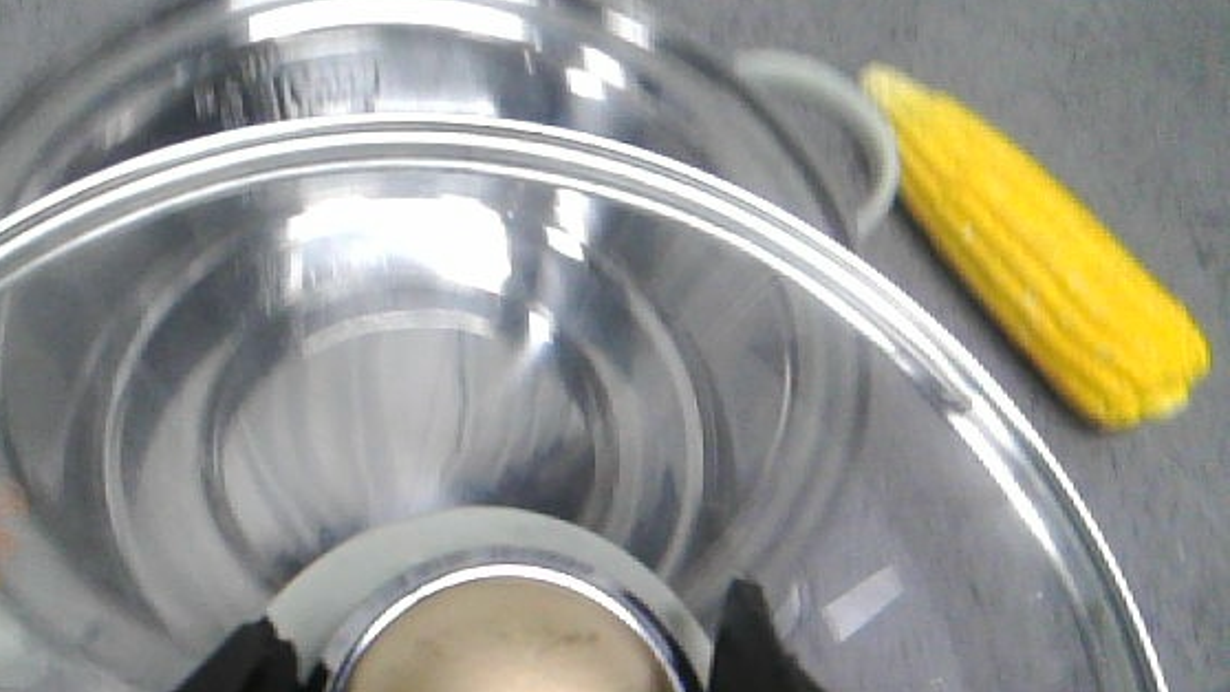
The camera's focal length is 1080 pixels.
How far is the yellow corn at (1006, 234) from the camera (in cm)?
41.4
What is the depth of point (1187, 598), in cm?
39.9
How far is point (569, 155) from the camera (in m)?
0.20
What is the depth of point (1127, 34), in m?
0.52
